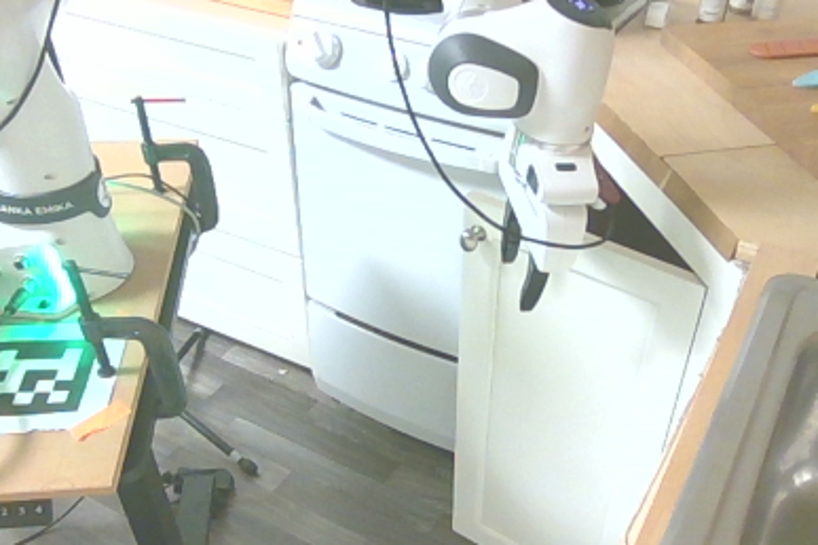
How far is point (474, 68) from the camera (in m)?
0.784
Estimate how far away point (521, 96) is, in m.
0.796
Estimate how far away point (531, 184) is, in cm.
84.6
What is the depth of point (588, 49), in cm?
77.7
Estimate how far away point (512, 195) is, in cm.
95.6
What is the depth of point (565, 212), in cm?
84.0
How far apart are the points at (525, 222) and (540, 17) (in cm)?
22.7
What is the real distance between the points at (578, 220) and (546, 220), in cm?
3.4
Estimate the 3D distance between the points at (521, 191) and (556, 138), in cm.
10.6
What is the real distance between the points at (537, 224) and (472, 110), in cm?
14.3
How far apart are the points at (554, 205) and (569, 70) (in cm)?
13.3
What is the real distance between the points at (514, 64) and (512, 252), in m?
0.298
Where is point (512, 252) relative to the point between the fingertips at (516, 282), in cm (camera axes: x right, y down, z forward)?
-0.4, -3.7, 1.9
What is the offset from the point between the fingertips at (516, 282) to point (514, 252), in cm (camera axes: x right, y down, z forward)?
-0.1, -3.7, 2.0
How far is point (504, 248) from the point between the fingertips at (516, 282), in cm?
4.6
